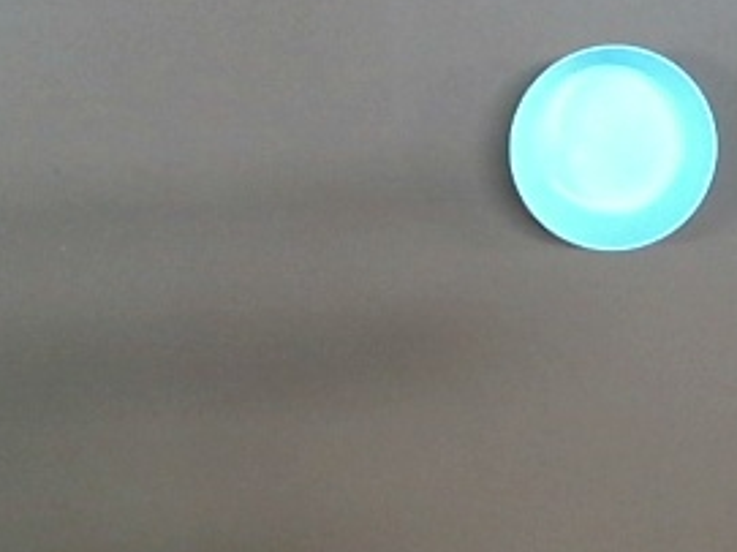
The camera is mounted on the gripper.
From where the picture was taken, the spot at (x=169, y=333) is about 69.8 centimeters away.
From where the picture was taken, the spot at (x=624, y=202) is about 62.4 centimeters away.
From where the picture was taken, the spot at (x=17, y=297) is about 70.7 centimeters away.
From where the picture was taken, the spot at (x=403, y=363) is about 67.9 centimeters away.
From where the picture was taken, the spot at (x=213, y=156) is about 66.5 centimeters away.
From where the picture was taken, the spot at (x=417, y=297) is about 66.8 centimeters away.
